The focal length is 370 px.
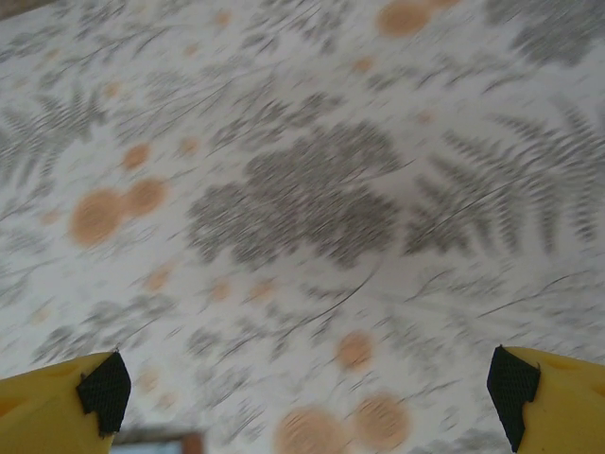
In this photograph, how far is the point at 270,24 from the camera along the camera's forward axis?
313mm

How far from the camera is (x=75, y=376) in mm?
75

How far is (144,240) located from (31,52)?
26.2cm

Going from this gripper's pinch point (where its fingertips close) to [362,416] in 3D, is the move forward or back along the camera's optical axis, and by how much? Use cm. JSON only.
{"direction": "forward", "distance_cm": 10.5}

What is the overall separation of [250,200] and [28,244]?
0.180 meters

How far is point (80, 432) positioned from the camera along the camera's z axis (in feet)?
0.244

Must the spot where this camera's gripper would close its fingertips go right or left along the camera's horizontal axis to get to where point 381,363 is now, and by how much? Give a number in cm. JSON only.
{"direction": "right", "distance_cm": 4.1}

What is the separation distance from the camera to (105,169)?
29.3cm

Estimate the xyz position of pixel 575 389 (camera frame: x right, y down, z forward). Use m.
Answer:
(0.050, 0.030, 0.067)

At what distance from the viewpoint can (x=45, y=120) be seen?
32.7 cm

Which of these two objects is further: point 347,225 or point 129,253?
point 129,253

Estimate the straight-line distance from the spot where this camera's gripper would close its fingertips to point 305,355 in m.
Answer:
0.128

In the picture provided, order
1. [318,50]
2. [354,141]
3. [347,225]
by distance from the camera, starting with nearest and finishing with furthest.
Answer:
[347,225] → [354,141] → [318,50]

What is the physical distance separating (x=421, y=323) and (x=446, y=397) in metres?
0.040

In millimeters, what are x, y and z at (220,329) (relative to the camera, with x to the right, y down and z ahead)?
(-53, 64, 230)

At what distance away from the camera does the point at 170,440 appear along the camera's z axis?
0.211m

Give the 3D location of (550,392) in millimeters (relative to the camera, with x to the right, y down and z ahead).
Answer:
(49, 33, 72)

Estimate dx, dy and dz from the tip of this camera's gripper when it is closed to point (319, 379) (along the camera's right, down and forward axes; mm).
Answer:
(7, 51, 115)

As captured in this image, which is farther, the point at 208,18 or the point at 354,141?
the point at 208,18

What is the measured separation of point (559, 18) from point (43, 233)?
16.31 inches

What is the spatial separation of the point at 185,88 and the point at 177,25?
0.255 ft

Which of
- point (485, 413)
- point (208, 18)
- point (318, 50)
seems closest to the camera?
point (485, 413)

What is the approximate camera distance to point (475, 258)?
8.45 inches

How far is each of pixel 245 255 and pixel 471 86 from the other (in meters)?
0.194

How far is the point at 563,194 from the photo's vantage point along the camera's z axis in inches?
8.55

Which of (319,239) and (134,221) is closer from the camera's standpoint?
(319,239)

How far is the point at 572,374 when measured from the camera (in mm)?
73
